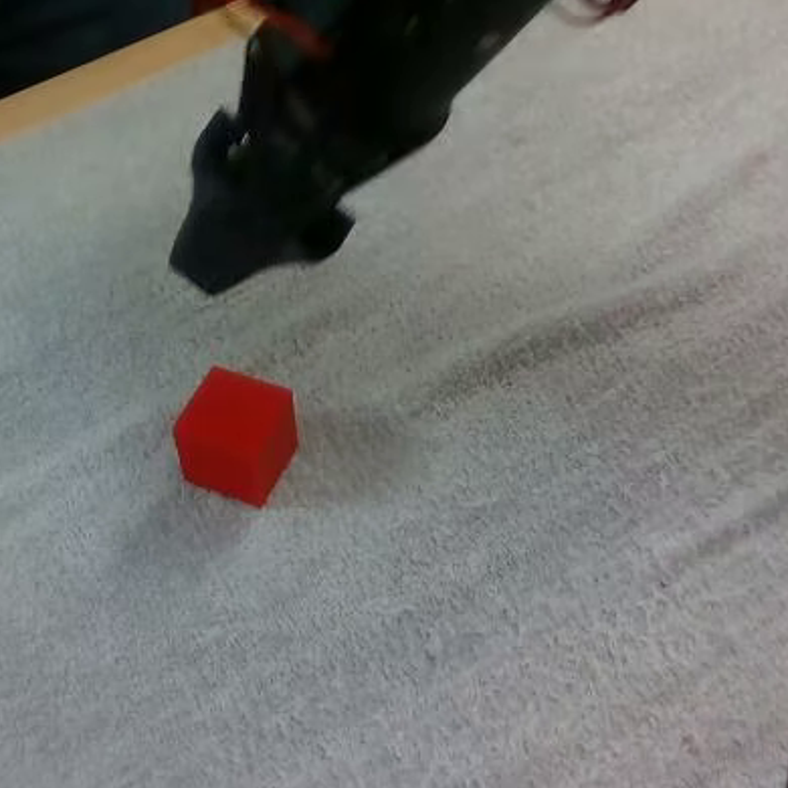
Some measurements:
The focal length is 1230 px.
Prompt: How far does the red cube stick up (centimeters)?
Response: It stands 3.6 centimeters high.

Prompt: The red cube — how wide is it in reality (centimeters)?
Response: Around 5.1 centimeters across.

